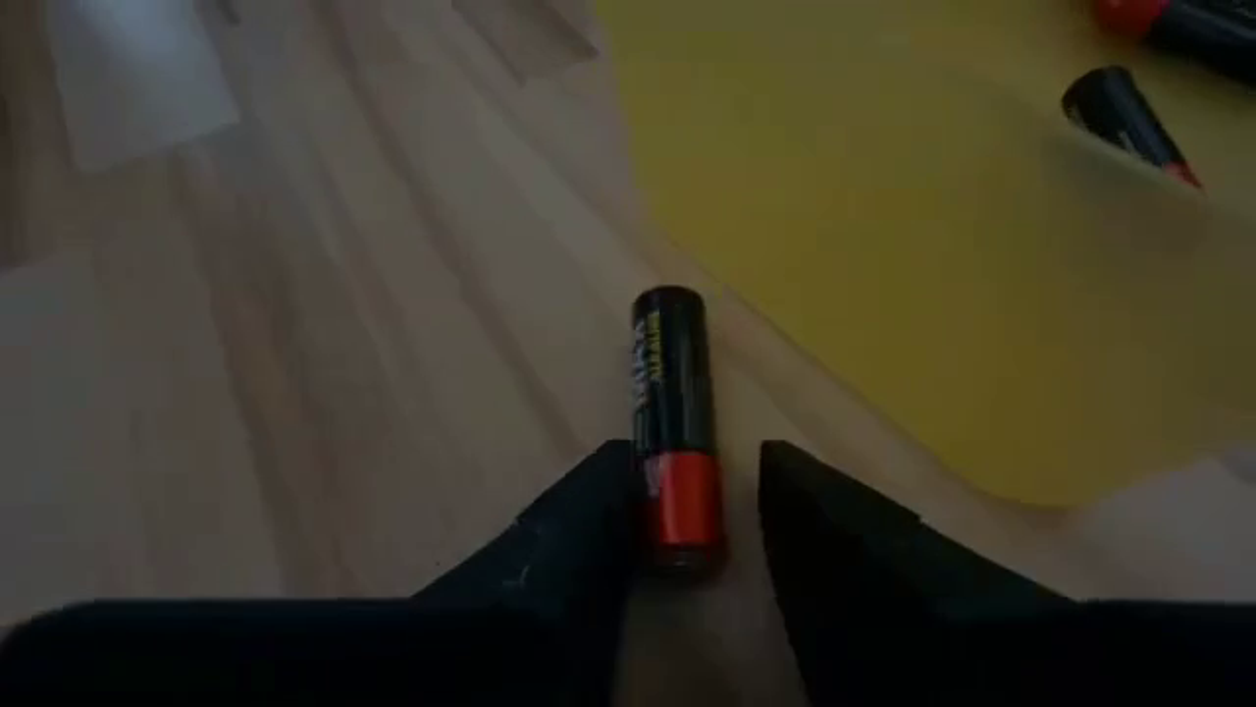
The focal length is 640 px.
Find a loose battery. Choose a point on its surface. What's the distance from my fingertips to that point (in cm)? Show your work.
Where the fingertips would meet: pixel (694, 464), depth ≈ 10.9 cm
Loose battery: pixel (670, 417), depth ≈ 10.1 cm
Forward = object depth − fingertip depth = 10.1 − 10.9 = -0.8 cm
Right of the fingertips ≈ -0.5 cm
Down from the fingertips ≈ -0.9 cm
Straight-line distance = √(forward² + right² + down²) = √((-0.8)² + (-0.5)² + (-0.9)²) = 1.3 cm
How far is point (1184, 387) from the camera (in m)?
0.115
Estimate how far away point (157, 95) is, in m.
0.175
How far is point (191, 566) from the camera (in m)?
0.103
